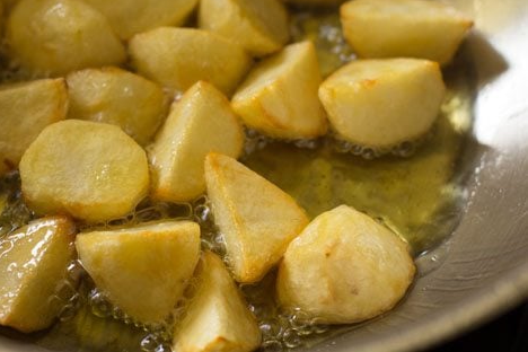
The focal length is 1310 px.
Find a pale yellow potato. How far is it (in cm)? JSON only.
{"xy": [344, 269], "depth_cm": 38.8}
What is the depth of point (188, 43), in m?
0.44
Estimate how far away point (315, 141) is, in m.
0.45
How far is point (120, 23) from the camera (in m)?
0.46
